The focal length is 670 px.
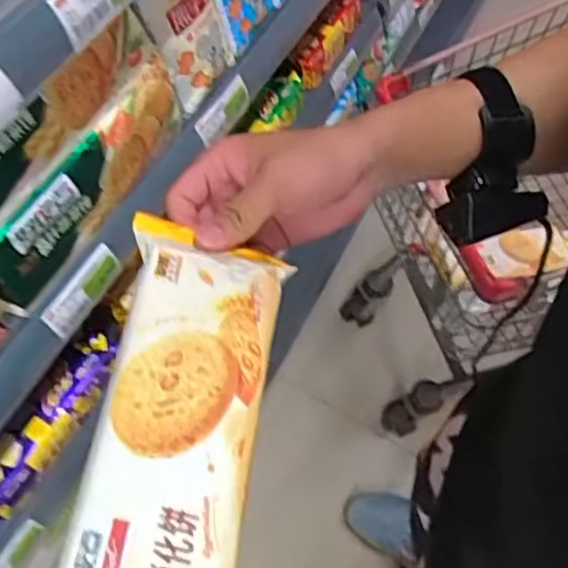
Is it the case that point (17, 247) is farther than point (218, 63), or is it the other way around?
point (218, 63)

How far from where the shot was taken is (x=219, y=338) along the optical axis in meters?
0.33

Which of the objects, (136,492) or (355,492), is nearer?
(136,492)

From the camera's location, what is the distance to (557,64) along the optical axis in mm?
422

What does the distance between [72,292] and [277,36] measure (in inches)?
13.43

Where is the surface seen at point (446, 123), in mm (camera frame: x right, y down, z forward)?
(98, -98, 401)

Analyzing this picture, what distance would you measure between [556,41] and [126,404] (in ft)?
1.15

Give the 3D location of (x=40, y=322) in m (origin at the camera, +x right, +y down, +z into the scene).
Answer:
(-0.196, 0.029, 0.546)

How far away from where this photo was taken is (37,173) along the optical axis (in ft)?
1.57

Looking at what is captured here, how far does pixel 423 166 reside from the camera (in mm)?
410

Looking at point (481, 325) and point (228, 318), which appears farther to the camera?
point (481, 325)

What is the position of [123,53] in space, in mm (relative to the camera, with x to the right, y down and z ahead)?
(-129, -184, 512)

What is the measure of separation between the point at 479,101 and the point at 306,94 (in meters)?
0.56

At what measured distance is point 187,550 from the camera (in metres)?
0.29

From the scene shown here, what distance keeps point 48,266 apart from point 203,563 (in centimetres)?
30.6

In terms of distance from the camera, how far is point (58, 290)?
1.802ft

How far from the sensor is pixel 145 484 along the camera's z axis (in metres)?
0.30

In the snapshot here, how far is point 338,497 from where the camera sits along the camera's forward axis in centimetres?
136.2

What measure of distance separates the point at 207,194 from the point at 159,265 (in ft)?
0.22

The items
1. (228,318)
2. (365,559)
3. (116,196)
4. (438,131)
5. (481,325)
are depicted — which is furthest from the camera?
(365,559)

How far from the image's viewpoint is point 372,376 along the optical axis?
1.44 m

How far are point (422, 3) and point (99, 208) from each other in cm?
95.9

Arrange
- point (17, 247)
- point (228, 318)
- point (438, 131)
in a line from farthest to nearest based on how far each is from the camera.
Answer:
1. point (17, 247)
2. point (438, 131)
3. point (228, 318)
